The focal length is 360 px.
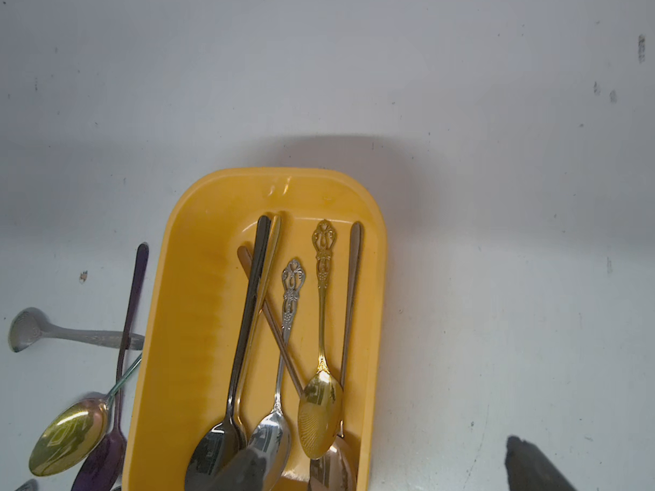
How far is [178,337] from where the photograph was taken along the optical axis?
11.23 inches

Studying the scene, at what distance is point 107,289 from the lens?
0.358m

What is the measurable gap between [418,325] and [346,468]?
0.104 m

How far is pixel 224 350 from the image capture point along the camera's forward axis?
0.311 m

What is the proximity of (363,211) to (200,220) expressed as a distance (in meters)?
0.133

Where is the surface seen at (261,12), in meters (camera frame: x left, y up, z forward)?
(0.063, 0.217, 0.372)

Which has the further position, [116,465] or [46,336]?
[46,336]

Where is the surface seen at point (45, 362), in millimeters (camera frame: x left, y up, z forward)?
(265, -104, 365)

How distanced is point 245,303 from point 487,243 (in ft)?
0.640

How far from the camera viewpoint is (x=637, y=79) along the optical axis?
0.258m

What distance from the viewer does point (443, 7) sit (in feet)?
1.035

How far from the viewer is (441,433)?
24.9 cm

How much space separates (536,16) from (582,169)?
0.424 feet

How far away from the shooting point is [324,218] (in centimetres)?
30.2

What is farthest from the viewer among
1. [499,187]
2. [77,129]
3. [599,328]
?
[77,129]

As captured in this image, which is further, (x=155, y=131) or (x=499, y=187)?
(x=155, y=131)

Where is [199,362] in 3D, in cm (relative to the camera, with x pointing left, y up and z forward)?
(10.2, -8.9, 30.2)

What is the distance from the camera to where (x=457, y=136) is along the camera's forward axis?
0.946ft

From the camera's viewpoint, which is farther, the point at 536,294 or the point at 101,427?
the point at 101,427

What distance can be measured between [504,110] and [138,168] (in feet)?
1.123

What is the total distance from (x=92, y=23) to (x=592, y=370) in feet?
1.905

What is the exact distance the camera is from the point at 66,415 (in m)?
0.326

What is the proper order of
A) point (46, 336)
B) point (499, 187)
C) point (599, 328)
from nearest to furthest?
point (599, 328)
point (499, 187)
point (46, 336)
